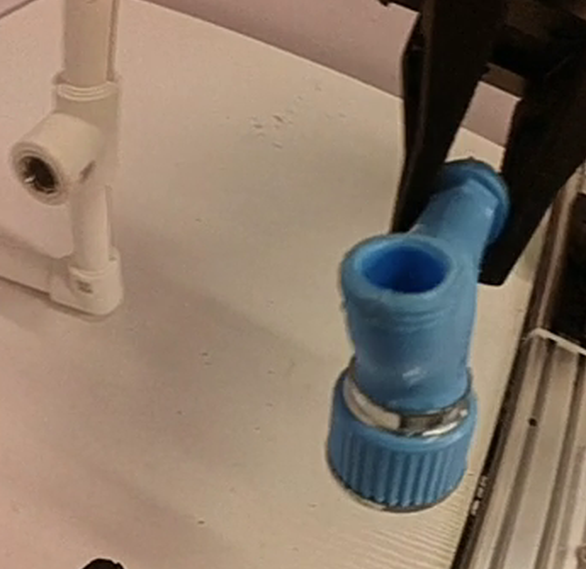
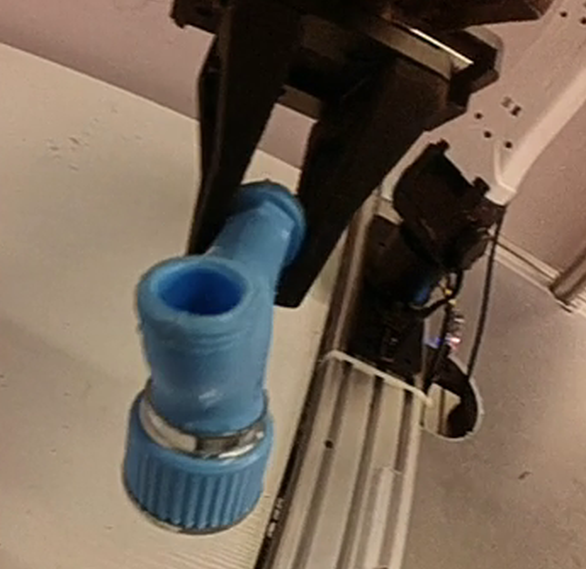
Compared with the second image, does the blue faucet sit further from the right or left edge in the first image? Left.
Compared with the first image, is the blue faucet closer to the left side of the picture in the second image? Yes.
